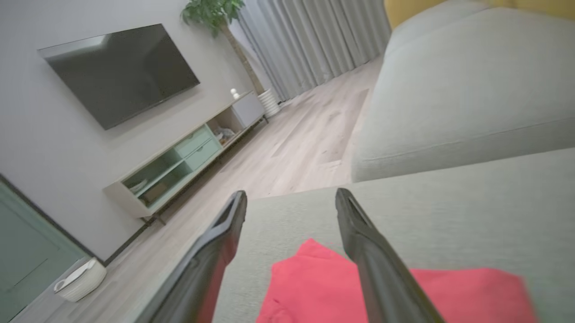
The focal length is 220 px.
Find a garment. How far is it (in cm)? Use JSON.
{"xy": [314, 286], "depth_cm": 19.7}
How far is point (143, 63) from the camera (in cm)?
210.0
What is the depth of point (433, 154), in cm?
40.4
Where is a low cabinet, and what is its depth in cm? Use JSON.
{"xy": [179, 162], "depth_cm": 203.3}
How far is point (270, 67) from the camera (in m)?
3.708
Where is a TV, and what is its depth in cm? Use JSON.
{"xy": [121, 72], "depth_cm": 192.7}
